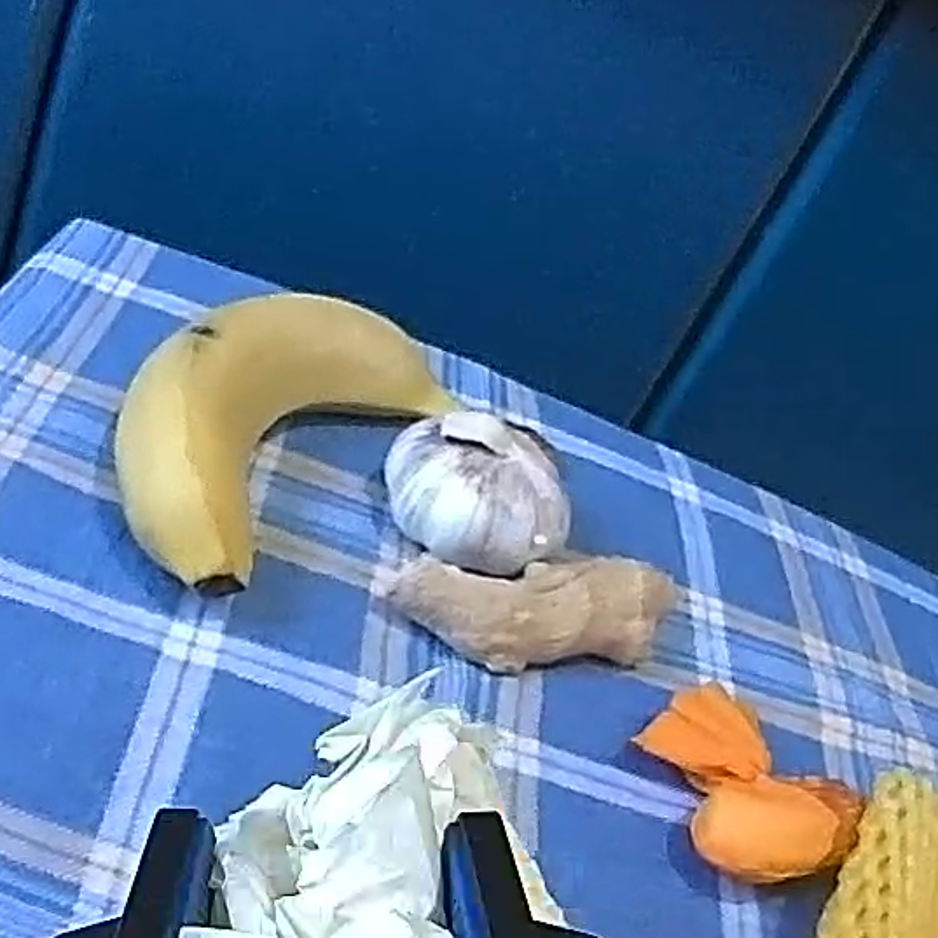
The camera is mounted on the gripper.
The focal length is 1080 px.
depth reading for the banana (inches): 12
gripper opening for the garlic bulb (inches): 2
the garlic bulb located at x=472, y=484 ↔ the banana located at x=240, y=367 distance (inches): 3
